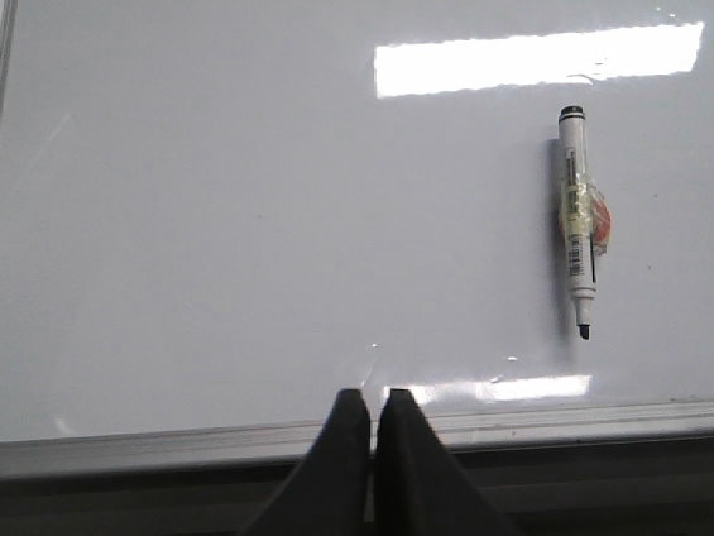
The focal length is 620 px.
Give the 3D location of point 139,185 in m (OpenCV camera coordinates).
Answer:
(-0.128, -0.049, 0.372)

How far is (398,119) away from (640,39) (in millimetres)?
169

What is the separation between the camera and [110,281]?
356 mm

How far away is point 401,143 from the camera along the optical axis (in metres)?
0.38

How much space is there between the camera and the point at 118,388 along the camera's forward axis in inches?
13.42

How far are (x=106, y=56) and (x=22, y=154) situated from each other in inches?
3.14

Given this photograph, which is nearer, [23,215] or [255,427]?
[255,427]

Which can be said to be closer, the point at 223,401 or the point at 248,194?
the point at 223,401

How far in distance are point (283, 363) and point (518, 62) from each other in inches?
9.43

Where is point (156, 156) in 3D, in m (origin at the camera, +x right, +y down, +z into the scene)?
(-0.120, -0.067, 0.378)

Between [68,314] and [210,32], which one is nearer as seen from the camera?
[68,314]

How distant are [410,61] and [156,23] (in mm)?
164

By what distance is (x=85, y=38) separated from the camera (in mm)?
398

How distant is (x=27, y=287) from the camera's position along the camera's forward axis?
356 millimetres

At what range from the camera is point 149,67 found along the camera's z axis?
0.39 meters

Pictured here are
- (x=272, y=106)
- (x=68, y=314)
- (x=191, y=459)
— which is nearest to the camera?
(x=191, y=459)

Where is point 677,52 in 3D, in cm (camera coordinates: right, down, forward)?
(20.8, -13.9, 39.9)

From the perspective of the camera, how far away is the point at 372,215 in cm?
36.8

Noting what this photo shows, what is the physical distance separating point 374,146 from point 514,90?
0.10m

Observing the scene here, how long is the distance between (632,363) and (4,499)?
1.128 ft

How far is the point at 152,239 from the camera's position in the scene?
14.30 inches

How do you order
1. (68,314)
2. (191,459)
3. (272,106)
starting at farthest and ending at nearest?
1. (272,106)
2. (68,314)
3. (191,459)

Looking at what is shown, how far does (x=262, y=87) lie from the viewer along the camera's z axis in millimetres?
391
